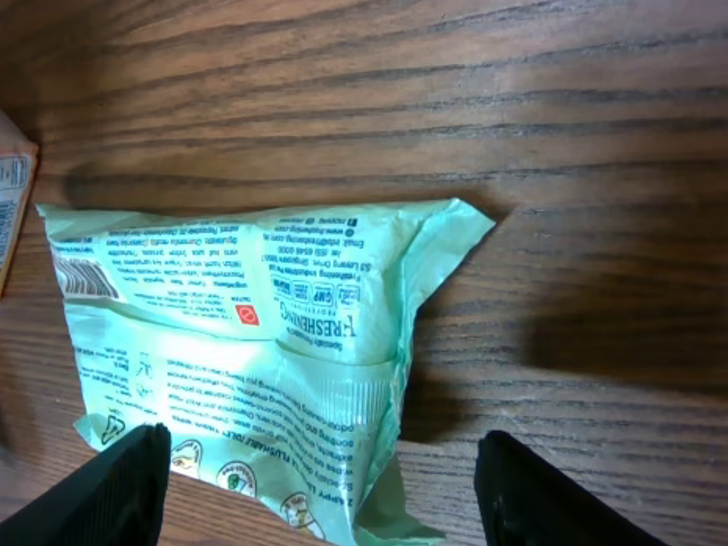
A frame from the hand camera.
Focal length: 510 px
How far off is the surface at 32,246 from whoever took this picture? 166mm
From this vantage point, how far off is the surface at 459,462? 128mm
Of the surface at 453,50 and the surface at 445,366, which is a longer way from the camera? the surface at 445,366
